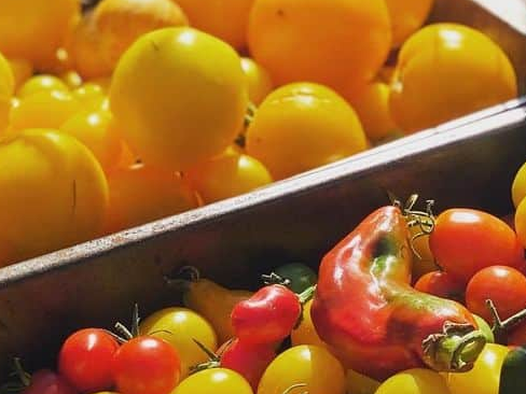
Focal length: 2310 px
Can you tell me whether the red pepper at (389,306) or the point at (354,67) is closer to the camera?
The red pepper at (389,306).
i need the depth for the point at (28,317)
87.5 centimetres.
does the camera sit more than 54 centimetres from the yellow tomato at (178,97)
Yes.
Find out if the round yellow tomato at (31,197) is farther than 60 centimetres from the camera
Yes.
